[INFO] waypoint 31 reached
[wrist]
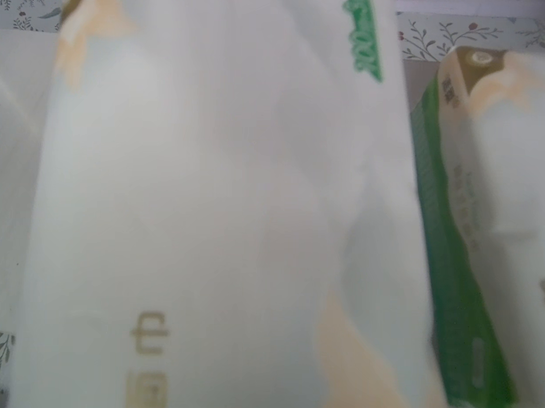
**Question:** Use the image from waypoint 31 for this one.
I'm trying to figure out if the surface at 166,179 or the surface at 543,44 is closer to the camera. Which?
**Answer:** surface at 166,179

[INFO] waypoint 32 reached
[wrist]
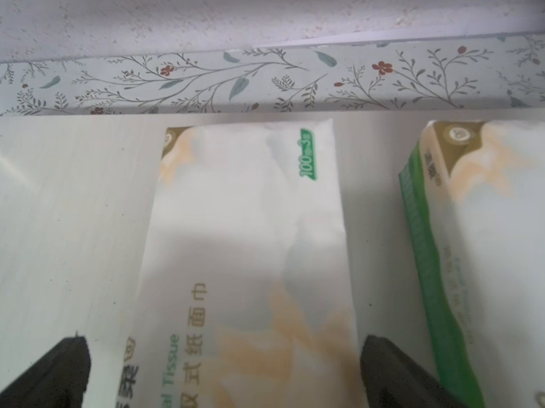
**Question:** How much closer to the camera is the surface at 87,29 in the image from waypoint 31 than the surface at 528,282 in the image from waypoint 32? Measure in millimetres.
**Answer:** 55

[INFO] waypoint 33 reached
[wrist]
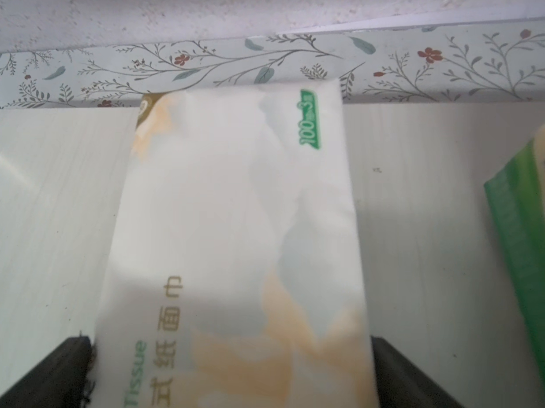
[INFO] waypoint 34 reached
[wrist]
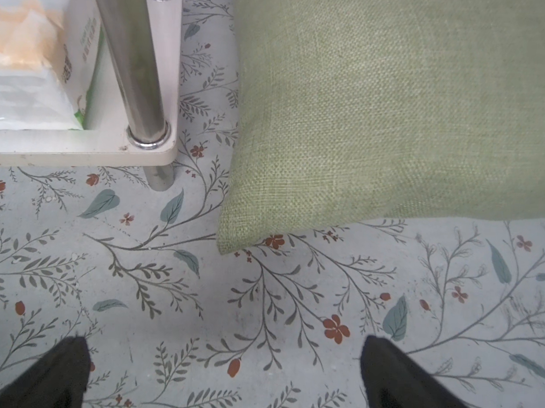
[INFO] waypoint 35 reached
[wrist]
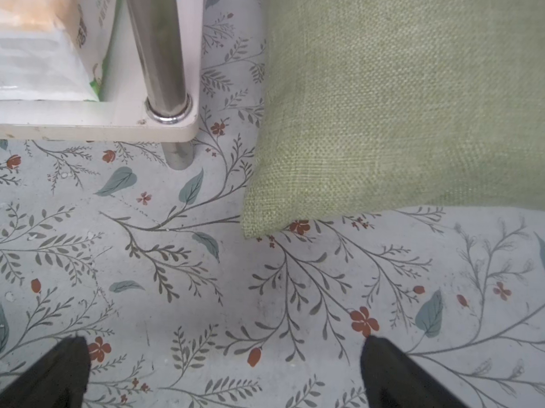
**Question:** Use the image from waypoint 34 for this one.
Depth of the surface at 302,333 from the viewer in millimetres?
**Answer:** 230

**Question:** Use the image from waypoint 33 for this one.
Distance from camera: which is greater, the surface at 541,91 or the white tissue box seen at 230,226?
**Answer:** surface at 541,91

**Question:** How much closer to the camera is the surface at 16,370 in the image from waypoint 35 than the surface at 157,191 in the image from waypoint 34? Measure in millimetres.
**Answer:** 82

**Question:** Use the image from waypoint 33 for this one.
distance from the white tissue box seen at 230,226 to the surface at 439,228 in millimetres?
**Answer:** 109

